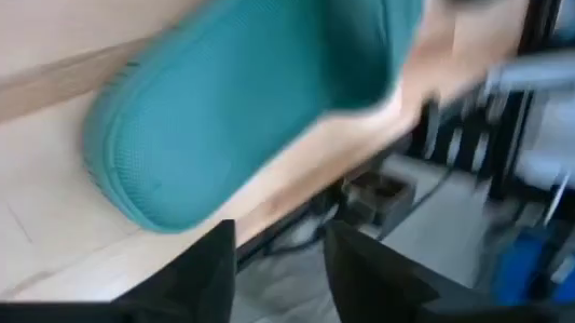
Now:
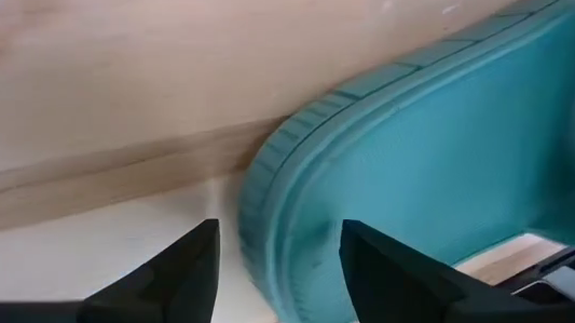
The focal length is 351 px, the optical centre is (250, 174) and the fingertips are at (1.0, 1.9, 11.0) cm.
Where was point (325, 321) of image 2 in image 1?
[182, 219]
